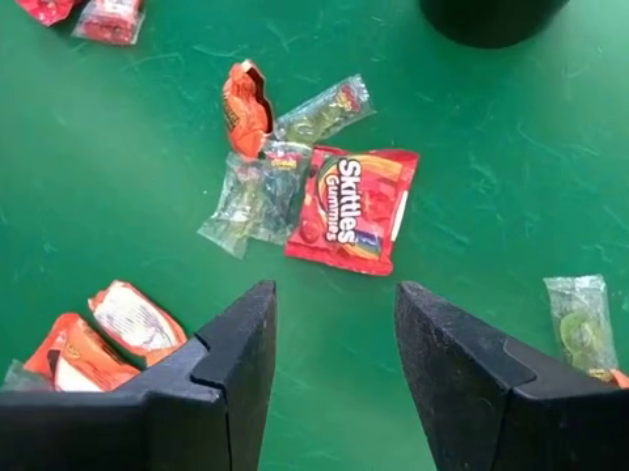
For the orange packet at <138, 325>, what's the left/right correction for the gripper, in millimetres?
131 mm to the left, roughly.
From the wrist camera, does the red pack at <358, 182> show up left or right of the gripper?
Right!
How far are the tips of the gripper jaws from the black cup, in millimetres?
The gap is 277 mm.
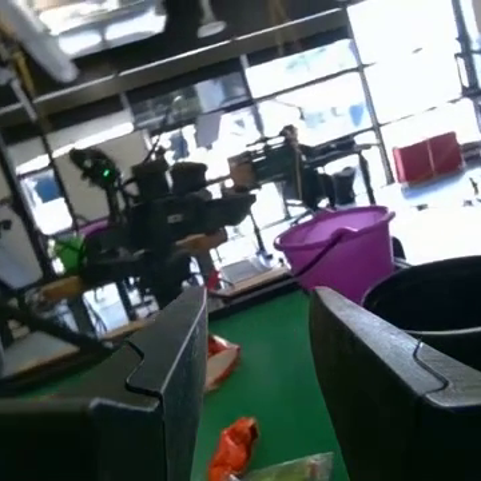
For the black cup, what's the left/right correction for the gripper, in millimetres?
212 mm to the right, roughly.
